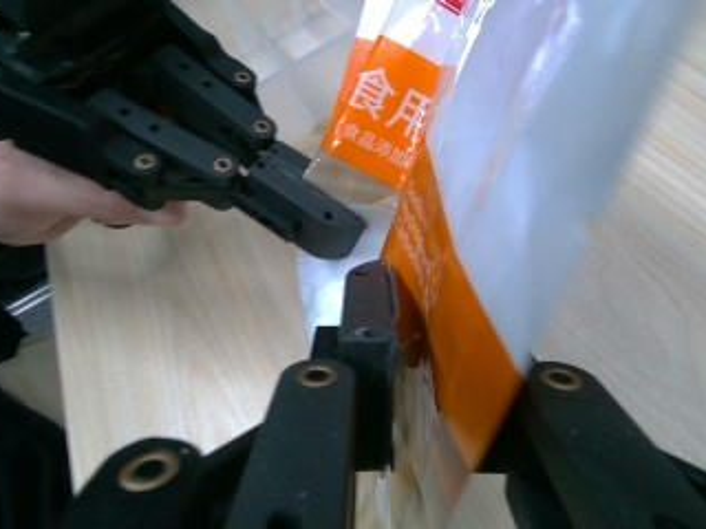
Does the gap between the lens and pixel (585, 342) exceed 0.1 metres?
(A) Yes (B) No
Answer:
(A) Yes
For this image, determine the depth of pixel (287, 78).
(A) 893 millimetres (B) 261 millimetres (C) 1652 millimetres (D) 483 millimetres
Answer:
(B) 261 millimetres
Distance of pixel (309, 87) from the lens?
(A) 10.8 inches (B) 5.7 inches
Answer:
(A) 10.8 inches
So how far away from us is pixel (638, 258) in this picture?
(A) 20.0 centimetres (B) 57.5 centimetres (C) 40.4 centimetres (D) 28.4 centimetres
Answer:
(A) 20.0 centimetres
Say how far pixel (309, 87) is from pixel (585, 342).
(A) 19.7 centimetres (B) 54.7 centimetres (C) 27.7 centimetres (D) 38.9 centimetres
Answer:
(A) 19.7 centimetres
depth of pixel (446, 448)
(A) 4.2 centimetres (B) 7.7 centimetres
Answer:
(B) 7.7 centimetres
